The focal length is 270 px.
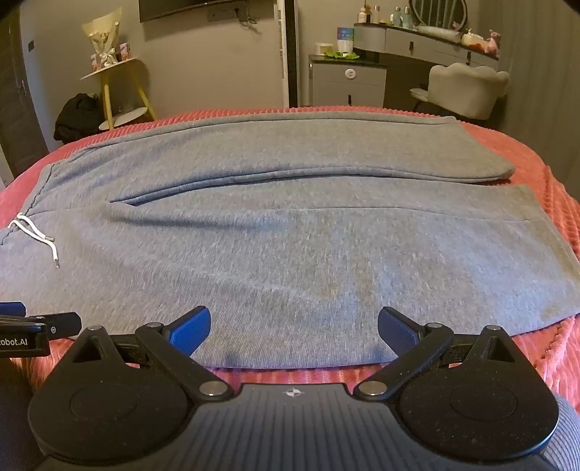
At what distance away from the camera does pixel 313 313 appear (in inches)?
8.13

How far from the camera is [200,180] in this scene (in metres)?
0.337

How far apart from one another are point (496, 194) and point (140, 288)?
470mm

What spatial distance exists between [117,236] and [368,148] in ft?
1.221

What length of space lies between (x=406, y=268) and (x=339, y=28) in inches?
68.63

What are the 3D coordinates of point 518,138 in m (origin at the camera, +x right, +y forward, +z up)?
(1.202, 1.010, 0.589)

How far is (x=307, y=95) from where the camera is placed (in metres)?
1.497

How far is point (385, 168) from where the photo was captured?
1.146 ft

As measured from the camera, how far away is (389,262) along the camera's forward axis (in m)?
0.239

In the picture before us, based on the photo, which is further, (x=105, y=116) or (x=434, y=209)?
(x=105, y=116)

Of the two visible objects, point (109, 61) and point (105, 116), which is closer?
point (109, 61)

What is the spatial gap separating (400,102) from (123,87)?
1966 mm

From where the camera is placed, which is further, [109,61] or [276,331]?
[109,61]

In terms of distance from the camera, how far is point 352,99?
4.327 feet

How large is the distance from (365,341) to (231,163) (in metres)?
0.288

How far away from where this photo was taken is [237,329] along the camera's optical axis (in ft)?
0.644

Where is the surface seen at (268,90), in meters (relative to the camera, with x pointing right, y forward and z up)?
(-0.184, 1.687, 1.110)

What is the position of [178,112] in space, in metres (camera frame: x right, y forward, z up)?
(-0.881, 1.767, 1.031)

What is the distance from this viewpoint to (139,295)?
0.691ft

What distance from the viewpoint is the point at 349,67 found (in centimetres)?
119.7

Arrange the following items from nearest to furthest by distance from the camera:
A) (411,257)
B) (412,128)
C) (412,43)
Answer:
(411,257), (412,128), (412,43)

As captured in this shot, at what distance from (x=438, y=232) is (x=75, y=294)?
15.07 inches

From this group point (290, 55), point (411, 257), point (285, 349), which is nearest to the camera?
point (285, 349)
